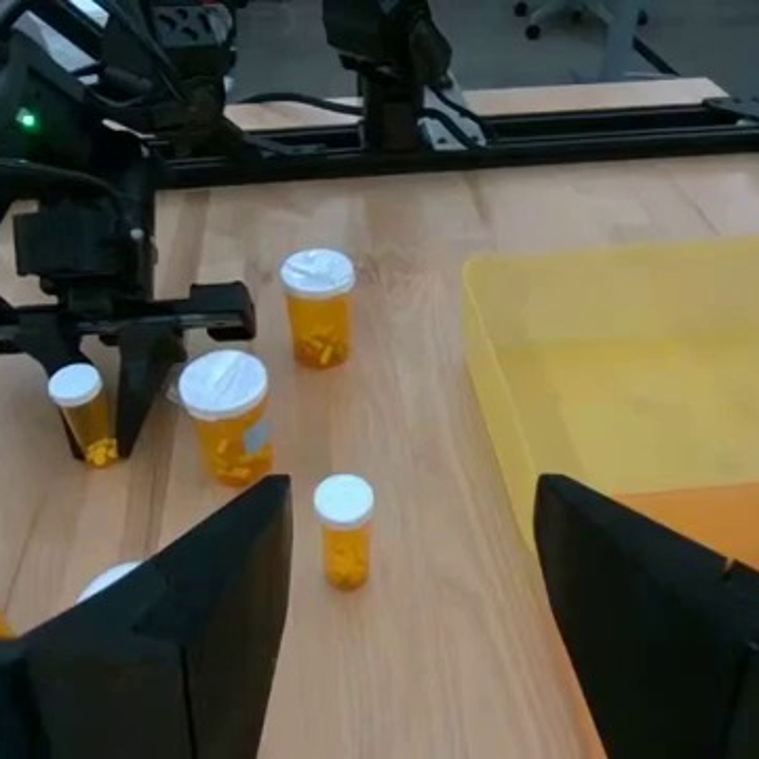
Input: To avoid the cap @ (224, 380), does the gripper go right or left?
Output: right
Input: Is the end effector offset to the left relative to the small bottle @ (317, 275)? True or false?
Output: False.
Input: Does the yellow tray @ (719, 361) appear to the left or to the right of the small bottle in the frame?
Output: right
